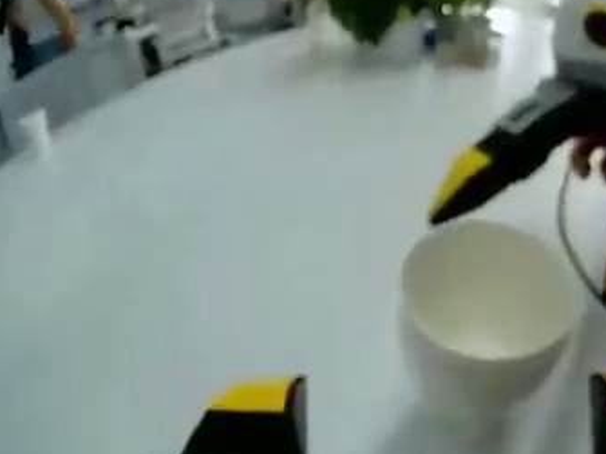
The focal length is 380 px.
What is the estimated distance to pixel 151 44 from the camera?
2436mm

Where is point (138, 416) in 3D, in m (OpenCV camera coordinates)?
(-0.133, 0.132, 0.241)

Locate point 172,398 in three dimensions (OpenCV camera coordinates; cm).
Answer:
(-10.3, 11.9, 25.0)

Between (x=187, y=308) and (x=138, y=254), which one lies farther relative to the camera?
(x=138, y=254)

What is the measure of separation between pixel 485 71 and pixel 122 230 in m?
0.73

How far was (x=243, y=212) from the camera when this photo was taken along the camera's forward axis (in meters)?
0.41

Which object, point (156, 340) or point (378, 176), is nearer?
point (156, 340)

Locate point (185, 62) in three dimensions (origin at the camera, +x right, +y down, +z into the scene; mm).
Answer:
(-953, -1154, 2595)

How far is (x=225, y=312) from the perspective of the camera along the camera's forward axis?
0.31 metres

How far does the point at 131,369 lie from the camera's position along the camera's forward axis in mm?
274

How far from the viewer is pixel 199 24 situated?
8.370ft

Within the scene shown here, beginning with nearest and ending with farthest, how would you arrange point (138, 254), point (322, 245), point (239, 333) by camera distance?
1. point (239, 333)
2. point (322, 245)
3. point (138, 254)

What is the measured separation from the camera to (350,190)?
408 millimetres

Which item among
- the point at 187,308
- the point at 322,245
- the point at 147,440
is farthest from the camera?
the point at 322,245

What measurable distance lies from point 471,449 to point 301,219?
0.26m

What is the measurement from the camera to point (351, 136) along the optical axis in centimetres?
51.0

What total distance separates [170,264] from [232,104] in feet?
1.39

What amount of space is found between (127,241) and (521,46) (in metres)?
1.08

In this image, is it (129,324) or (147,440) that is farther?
(129,324)

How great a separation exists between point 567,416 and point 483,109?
1.613 ft

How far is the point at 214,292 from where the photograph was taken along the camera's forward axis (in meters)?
0.33

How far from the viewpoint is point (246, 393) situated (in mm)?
106

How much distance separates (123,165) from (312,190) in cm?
34.4
